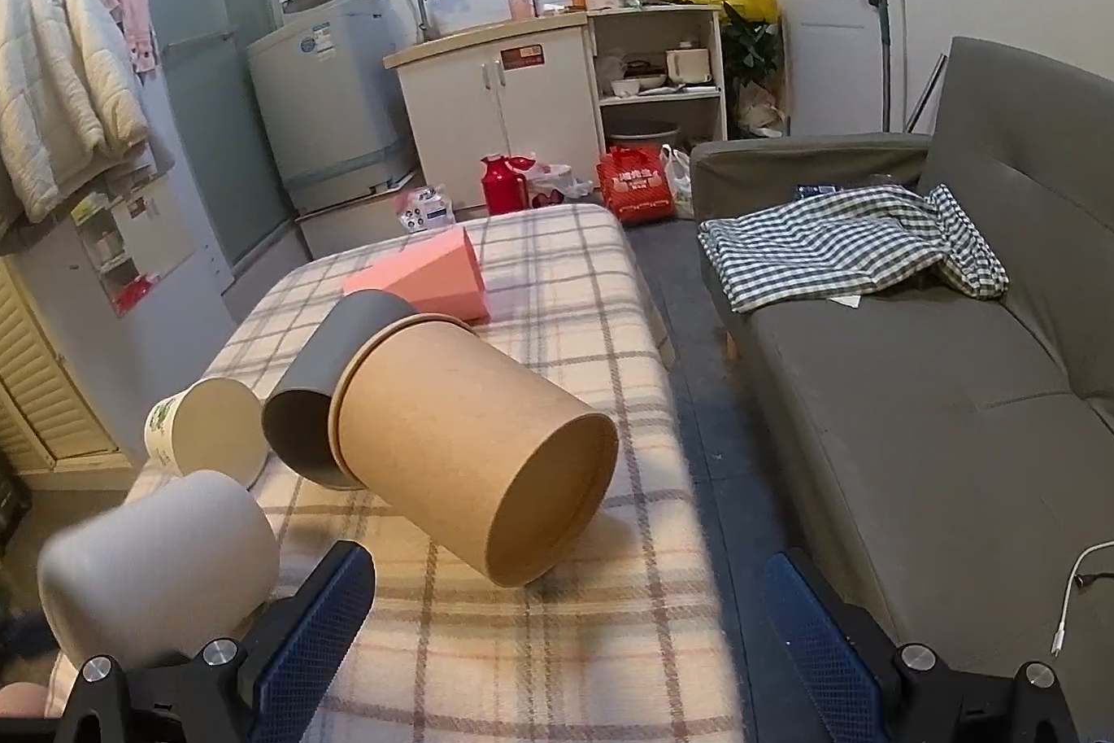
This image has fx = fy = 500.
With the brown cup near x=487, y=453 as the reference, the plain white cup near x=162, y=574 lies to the left in the picture.
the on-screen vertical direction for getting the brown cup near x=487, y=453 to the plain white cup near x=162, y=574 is down
